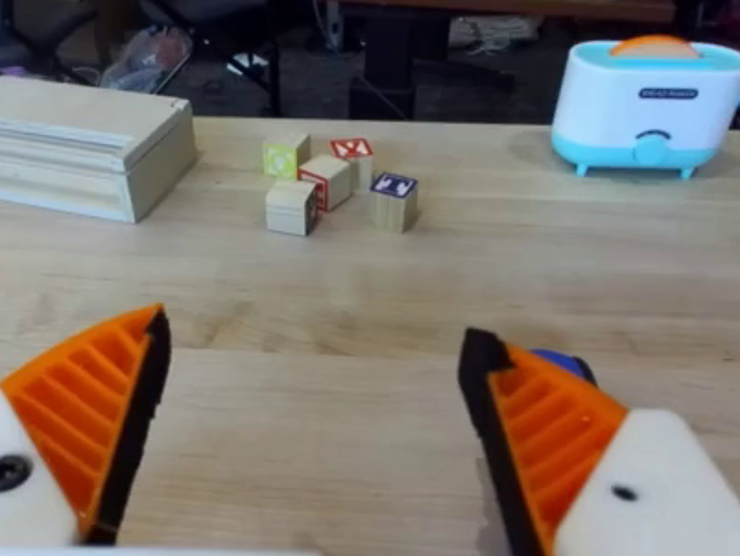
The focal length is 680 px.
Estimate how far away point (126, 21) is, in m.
2.88
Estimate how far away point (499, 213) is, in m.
0.52
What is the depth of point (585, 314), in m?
0.43
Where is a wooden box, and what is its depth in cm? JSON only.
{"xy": [58, 146], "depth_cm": 52.3}
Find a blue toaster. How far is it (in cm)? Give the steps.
Pixel: (652, 106)
Edge pixels: (651, 169), (655, 38)
Size in pixels = sqrt((655 - 651)^2 + (169 - 38)^2) = 131 px
Real size ≈ 9.9 cm
Depth = focal length * real size / size in pixels = 680 * 9.9 / 131 = 51.4 cm
